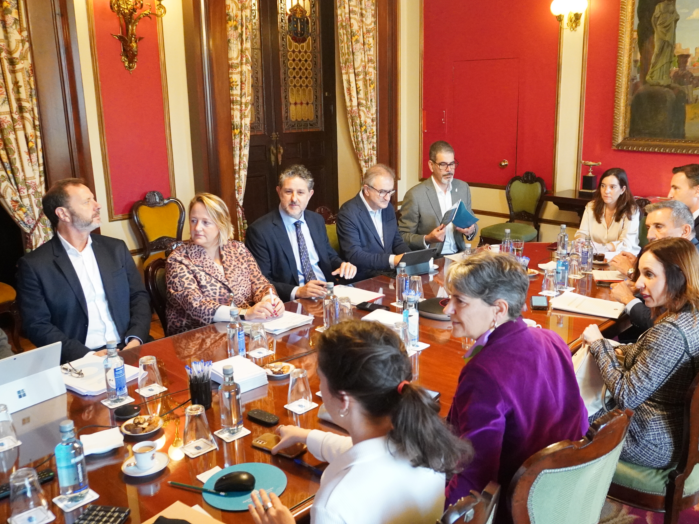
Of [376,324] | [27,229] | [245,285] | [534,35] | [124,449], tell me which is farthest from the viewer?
[534,35]

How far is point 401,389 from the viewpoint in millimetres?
1328

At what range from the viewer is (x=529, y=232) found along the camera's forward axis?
20.4 feet

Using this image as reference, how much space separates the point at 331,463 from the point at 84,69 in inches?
174

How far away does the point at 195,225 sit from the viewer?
3.06 m

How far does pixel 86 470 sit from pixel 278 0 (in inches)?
219

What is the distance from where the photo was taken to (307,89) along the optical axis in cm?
676

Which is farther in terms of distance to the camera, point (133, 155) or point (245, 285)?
point (133, 155)

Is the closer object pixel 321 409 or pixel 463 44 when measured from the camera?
pixel 321 409

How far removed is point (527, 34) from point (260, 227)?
408 centimetres

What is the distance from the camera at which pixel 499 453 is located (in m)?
1.56

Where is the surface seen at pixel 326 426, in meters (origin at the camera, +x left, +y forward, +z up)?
(0.07, 1.87, -0.48)

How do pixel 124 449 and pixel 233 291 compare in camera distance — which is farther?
pixel 233 291

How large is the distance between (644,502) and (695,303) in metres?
0.72

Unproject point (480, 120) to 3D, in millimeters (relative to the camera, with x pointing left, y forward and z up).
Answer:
(-1431, 6820, 1550)

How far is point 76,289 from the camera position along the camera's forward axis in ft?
9.79

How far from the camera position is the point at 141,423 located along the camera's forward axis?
74.8 inches

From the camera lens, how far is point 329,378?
1.39 meters

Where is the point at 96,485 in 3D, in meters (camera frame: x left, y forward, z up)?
(0.62, 1.63, -0.55)

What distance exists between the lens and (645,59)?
18.0 feet

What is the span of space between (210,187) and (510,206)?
301cm

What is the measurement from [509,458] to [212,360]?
3.94ft

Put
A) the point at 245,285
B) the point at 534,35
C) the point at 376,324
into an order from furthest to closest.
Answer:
1. the point at 534,35
2. the point at 245,285
3. the point at 376,324
